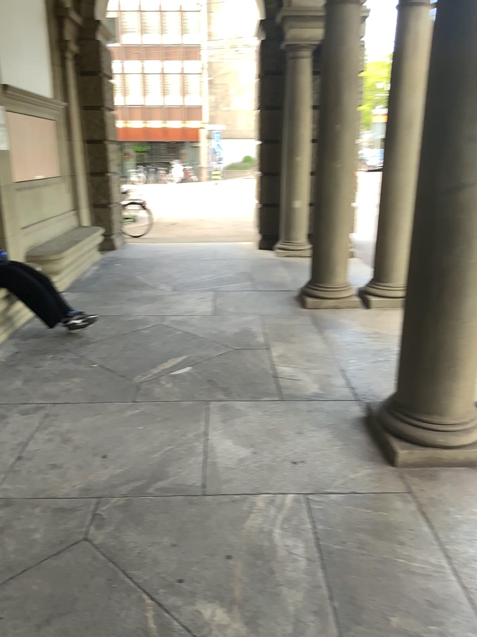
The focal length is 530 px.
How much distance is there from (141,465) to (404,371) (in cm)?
148

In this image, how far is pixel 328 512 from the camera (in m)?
2.41

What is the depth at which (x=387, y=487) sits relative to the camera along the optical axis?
2.60 meters

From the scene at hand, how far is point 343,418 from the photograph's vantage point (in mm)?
3289

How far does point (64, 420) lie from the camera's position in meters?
3.23

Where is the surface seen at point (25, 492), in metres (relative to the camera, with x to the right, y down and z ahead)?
(-1.02, 0.87, 2.55)

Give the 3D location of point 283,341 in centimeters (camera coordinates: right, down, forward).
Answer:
(40, 25, 460)

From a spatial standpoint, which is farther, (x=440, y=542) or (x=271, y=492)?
(x=271, y=492)

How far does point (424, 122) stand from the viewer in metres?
2.46

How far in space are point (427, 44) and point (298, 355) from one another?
247 cm

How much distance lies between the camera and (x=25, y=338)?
464 centimetres

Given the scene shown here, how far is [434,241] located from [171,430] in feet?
5.86

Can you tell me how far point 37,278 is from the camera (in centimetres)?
464

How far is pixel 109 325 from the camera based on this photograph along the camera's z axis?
491 centimetres

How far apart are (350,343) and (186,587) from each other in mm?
2961

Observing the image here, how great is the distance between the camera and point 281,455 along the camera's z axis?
2.88m

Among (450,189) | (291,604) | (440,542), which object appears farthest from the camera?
(450,189)

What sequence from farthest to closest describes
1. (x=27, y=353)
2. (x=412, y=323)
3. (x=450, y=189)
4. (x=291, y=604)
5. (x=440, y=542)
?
(x=27, y=353)
(x=412, y=323)
(x=450, y=189)
(x=440, y=542)
(x=291, y=604)

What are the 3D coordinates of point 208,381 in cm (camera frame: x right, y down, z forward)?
(-21, 49, 379)

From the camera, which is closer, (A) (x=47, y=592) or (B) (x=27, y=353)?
(A) (x=47, y=592)

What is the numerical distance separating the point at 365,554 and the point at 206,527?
2.21 feet

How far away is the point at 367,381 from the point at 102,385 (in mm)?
1902

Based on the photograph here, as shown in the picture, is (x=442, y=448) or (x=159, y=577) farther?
(x=442, y=448)
